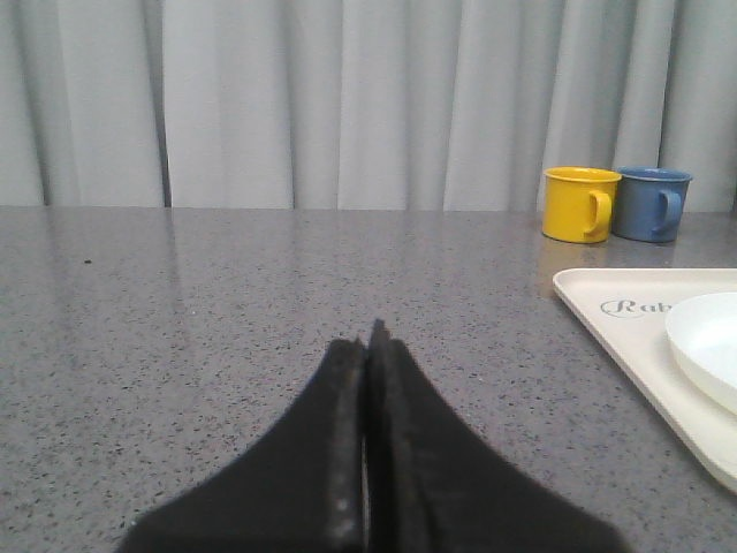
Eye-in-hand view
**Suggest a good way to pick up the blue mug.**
Grip it by its handle.

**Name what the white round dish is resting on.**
A cream-coloured tray with lettering.

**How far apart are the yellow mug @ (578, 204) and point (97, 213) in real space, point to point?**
55.7 centimeters

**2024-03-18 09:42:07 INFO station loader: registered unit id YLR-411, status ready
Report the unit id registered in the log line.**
The registered unit id is YLR-411.

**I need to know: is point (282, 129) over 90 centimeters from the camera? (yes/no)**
No

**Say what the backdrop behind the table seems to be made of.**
Fabric, like a curtain.

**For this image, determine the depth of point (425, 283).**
47.4 centimeters

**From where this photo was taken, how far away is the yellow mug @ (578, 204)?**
57.6 centimeters

